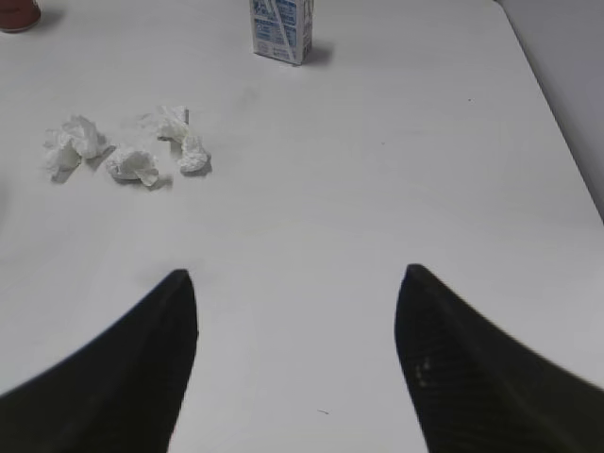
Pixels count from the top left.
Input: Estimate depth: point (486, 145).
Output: About 45.9 cm from the camera.
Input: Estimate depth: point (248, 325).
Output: About 34.1 cm from the camera.
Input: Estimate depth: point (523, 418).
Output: About 6.1 cm from the camera.
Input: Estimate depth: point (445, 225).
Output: About 40.0 cm from the camera.
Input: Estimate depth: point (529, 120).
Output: About 48.2 cm from the camera.
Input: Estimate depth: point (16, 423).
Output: About 6.1 cm from the camera.
